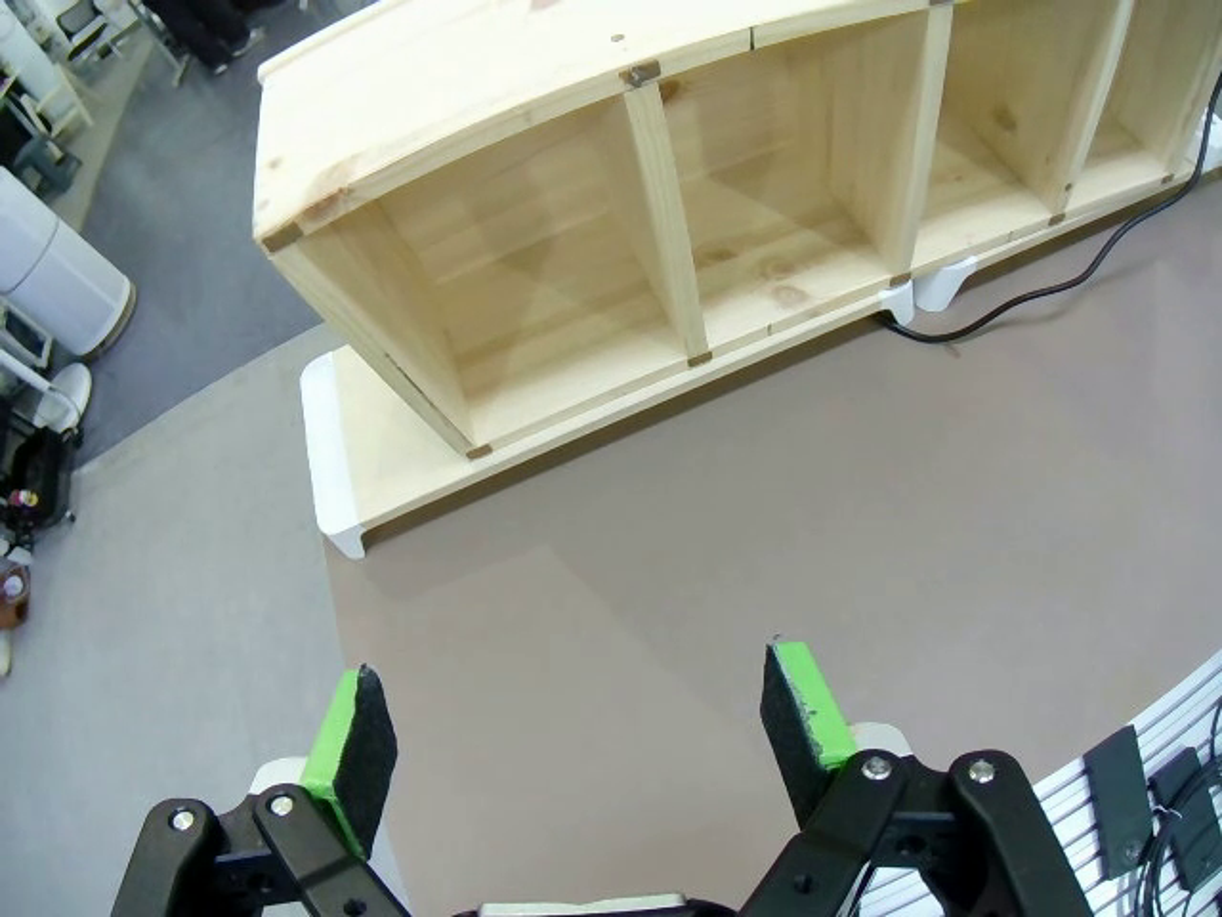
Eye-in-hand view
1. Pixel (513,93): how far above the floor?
Relative to the floor, the height of pixel (513,93) is 0.339 m.
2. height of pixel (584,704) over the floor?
Measured up from the floor, pixel (584,704) is at 0.000 m.
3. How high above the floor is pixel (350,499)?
Relative to the floor, the height of pixel (350,499) is 0.052 m.
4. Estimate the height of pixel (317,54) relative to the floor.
Pixel (317,54) is 0.341 m above the floor.
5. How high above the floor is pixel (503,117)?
Measured up from the floor, pixel (503,117) is at 0.336 m.
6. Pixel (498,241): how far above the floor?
Pixel (498,241) is 0.091 m above the floor.
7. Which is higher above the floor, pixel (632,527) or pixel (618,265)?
Of pixel (632,527) and pixel (618,265), pixel (618,265) is higher.
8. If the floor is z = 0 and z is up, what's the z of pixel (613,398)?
Relative to the floor, the height of pixel (613,398) is 0.060 m.
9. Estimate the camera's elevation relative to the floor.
The camera is 0.530 m above the floor.
